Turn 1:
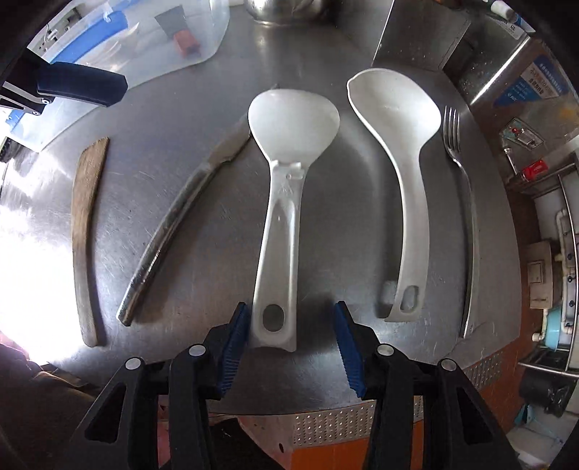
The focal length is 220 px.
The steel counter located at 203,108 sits 14.6 centimetres from the camera.
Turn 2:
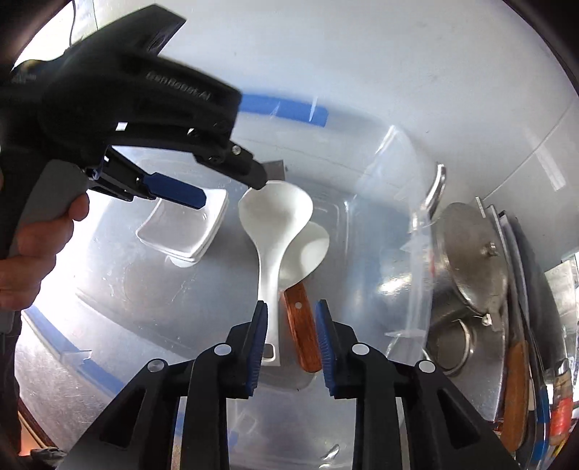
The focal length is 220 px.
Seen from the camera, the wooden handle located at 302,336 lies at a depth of 20.7 centimetres.
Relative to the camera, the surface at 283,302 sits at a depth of 23.0 centimetres.
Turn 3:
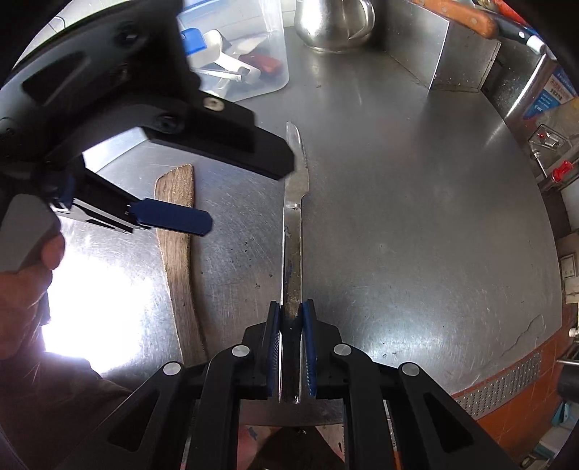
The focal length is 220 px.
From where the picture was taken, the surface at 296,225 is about 14.9 centimetres away.
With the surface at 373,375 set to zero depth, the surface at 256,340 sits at 2.6 centimetres.
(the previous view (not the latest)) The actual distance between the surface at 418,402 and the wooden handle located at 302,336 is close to 16.5 centimetres.
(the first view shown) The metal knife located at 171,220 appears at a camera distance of 12.4 centimetres.
